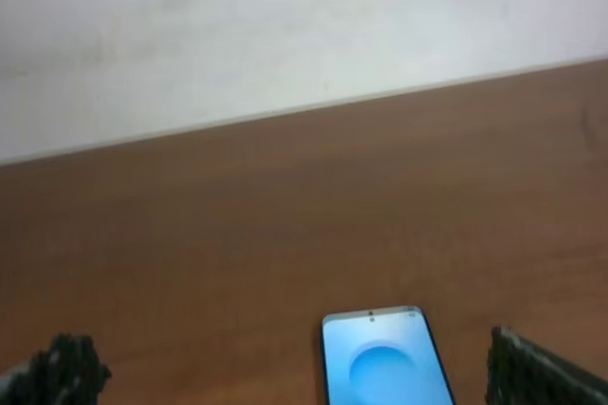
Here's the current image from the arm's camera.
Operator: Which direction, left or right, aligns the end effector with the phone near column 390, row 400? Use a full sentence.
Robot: To bring the tool in line with the phone near column 390, row 400, nudge it right.
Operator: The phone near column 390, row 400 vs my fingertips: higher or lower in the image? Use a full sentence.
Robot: The phone near column 390, row 400 is lower in the image.
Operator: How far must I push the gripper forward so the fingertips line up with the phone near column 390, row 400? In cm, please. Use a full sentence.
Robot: Along where the gripper points, the separation between its tips and the phone near column 390, row 400 is 10.3 cm.
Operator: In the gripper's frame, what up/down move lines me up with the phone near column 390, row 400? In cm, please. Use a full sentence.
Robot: The up/down offset of the phone near column 390, row 400 from the tool axis, in gripper coordinates, is 14.1 cm down.
